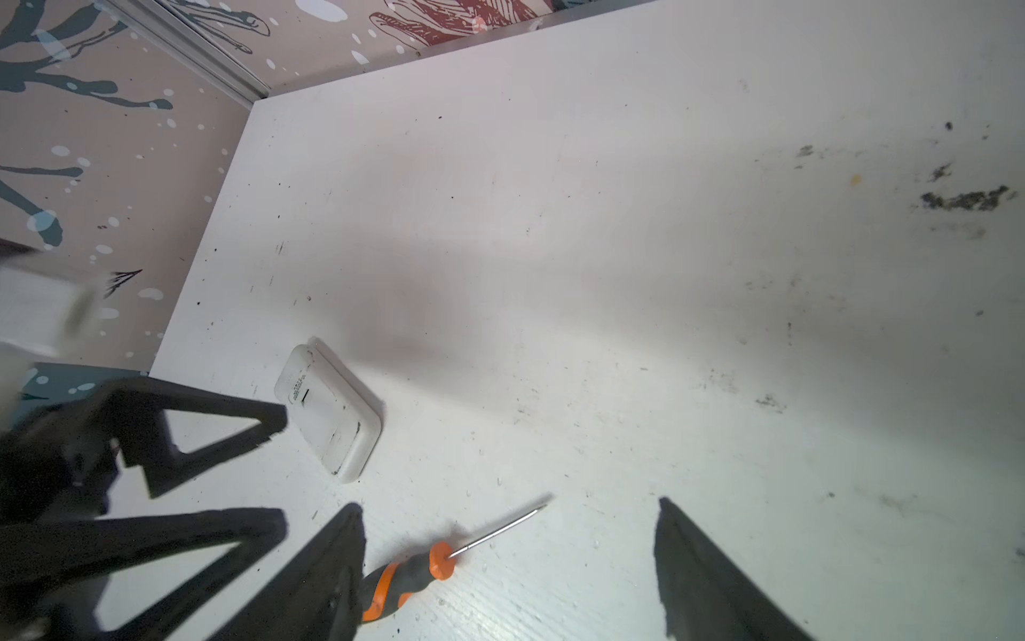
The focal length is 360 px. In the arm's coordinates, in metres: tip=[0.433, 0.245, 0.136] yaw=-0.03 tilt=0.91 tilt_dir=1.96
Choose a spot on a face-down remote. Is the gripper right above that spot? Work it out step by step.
Face-down remote: pixel (327, 410)
Spot straight below the gripper: (611, 482)
Gap right in the image: about -0.222 m
Gap up in the image: about 0.046 m
Image right, in the arm's axes = (cos(yaw), sin(yaw)) = (cos(-0.03), sin(-0.03)) = (1.000, -0.030)
Image up, in the arm's axes = (-sin(yaw), cos(yaw)) = (0.030, 1.000)
Move = gap right * image right + gap up * image up = -0.222 * (1.000, -0.030) + 0.046 * (0.030, 1.000) = (-0.221, 0.053) m
Goal = tip + move = (0.433, 0.245) + (-0.221, 0.053) = (0.212, 0.298) m
Length of the move = sqrt((-0.221)^2 + 0.053^2) = 0.227 m
Lined up (within 0.02 m)? 0.227 >= 0.02, so no
